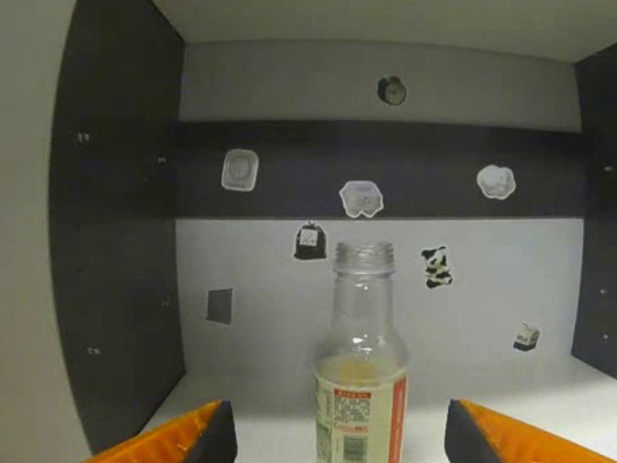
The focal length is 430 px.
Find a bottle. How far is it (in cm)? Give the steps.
Position in the image: (362, 375)
Edge pixels: (316, 367), (407, 367)
Size in pixels = 407 − 316 = 91 px
Actual size ≈ 5.6 cm
Depth = focal length × actual size ÷ size in pixels = 430 × 5.6 ÷ 91 = 26.5 cm
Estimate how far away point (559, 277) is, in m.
0.47
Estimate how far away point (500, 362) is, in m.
0.47
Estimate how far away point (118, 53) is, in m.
0.28
